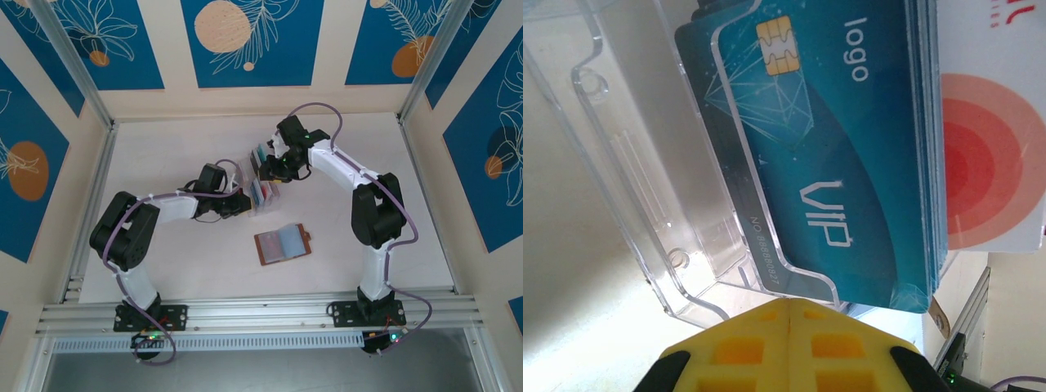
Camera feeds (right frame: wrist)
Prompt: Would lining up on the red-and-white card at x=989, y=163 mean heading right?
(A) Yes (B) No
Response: A

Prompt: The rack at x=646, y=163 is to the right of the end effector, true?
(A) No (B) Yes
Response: A

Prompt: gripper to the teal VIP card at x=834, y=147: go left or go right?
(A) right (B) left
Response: A

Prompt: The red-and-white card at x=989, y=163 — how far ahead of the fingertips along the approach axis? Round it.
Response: 0.01 m

